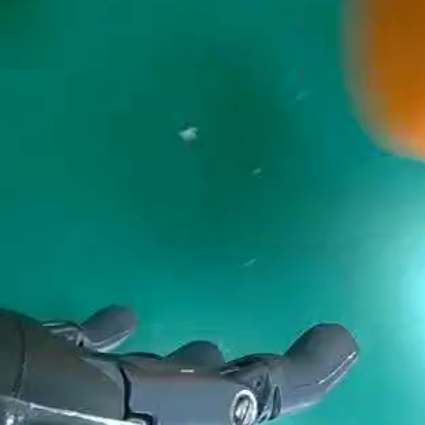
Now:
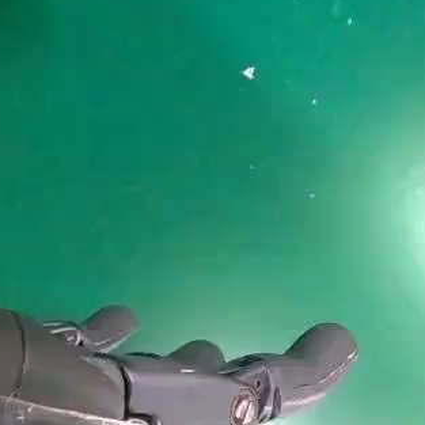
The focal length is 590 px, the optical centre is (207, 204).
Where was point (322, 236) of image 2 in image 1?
[262, 305]
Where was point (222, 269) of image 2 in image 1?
[150, 325]
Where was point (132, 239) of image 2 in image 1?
[55, 285]
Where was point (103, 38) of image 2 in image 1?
[39, 84]
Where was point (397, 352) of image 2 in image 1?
out of view
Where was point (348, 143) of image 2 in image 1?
[297, 215]
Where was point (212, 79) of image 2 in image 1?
[154, 137]
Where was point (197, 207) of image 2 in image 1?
[128, 261]
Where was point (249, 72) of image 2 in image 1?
[194, 134]
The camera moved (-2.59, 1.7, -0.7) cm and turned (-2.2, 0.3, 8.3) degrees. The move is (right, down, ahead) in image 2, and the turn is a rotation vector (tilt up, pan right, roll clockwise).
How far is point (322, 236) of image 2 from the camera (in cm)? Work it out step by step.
Match in image 1: (262, 305)
Lens distortion: small
Corrected for the turn = (262, 305) rotated by (2.2, -0.3, -8.3) degrees = (271, 273)
Disparity in x = 271 - 322 = -51 px
Pixels from centre = 271 - 207 = 64 px
Depth = (focal length * move right - pixels from centre * move ahead) / disparity = (590 * (-2.59) - 64 * (-0.7)) / (-51) = (-1528.1 - (-44.8)) / (-51) = -1483.3 / (-51) = 29.1 cm
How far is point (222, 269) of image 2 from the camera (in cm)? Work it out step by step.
Match in image 1: (150, 325)
Lens distortion: small
Corrected for the turn = (150, 325) rotated by (2.2, -0.3, -8.3) degrees = (164, 309)
Disparity in x = 164 - 222 = -58 px
Pixels from centre = 164 - 207 = -43 px
Depth = (focal length * move right - pixels from centre * move ahead) / disparity = (590 * (-2.59) - (-43) * (-0.7)) / (-58) = (-1528.1 - 30.1) / (-58) = -1558.2 / (-58) = 26.9 cm
